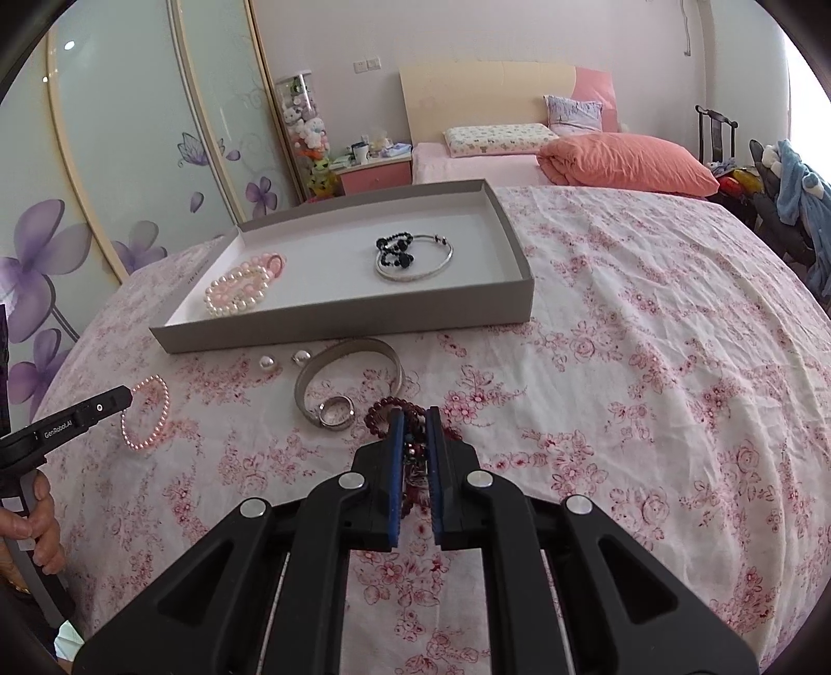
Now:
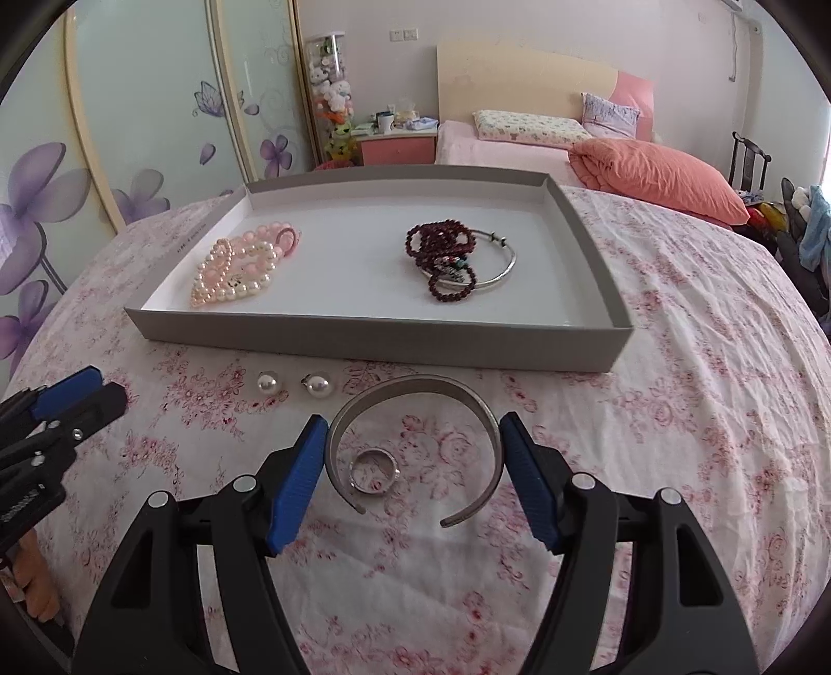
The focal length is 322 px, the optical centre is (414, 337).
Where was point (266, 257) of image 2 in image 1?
[260, 278]
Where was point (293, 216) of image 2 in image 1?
[280, 247]
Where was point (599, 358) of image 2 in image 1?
[514, 309]
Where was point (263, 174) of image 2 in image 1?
[251, 215]
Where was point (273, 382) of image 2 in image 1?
[271, 361]
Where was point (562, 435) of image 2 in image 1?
[488, 370]
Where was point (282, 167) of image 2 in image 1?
[269, 208]
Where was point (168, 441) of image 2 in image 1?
[191, 419]
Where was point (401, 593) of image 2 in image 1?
hidden
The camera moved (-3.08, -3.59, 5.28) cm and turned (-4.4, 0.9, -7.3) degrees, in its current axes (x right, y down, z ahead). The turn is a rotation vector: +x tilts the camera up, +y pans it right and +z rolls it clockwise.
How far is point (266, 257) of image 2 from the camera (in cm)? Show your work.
Match in image 1: (260, 278)
Lens distortion: too large to triangulate
Depth by eye ≈ 21.8 cm
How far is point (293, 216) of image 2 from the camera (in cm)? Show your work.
Match in image 1: (280, 247)
Lens distortion: too large to triangulate
Depth by eye ≈ 29.1 cm
